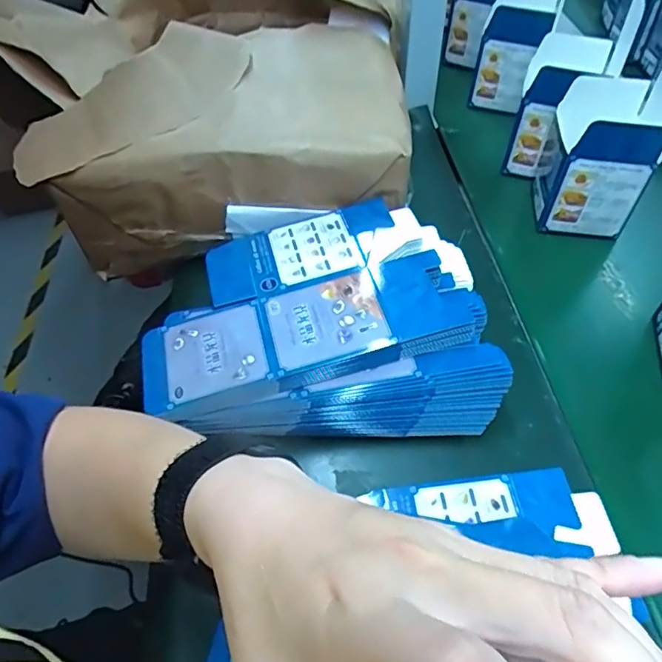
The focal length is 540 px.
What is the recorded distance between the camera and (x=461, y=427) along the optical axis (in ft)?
1.320

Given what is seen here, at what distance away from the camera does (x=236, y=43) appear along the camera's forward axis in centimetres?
57.1

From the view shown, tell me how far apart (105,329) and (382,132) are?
3.640 feet

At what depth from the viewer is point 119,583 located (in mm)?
558

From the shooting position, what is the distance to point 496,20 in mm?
618

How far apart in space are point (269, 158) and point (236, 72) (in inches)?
5.79

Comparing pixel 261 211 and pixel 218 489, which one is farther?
pixel 261 211

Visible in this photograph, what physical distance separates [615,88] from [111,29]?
0.625 m

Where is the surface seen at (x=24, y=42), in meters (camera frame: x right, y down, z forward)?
(-0.356, -0.335, 0.629)

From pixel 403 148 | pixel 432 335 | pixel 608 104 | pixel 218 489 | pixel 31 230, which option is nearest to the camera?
pixel 218 489

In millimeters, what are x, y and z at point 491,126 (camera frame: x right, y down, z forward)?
(204, -259, 689)

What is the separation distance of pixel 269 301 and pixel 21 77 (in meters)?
0.491

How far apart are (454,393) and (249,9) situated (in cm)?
69.5

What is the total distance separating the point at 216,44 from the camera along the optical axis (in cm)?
55.7

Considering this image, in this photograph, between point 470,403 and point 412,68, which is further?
point 412,68

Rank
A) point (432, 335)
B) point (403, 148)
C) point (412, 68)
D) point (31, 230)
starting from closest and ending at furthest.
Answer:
point (432, 335), point (403, 148), point (412, 68), point (31, 230)

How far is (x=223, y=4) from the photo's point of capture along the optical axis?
79.1 centimetres

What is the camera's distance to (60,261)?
4.779 ft

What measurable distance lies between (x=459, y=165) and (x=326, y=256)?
0.276 m

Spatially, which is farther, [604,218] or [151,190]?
[604,218]

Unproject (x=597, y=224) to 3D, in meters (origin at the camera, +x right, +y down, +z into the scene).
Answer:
(0.264, -0.105, 0.538)

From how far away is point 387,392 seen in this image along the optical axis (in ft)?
1.295

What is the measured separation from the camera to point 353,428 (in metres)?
0.402
